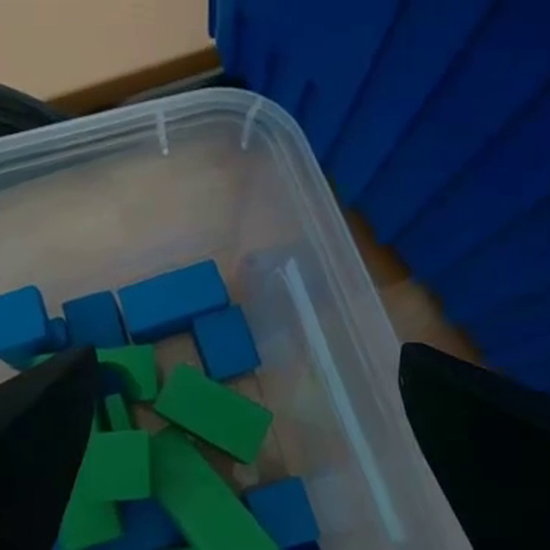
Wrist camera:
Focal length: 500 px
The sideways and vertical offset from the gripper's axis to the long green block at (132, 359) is 50 mm to the left and 72 mm down.
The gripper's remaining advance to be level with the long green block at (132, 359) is 131 mm.
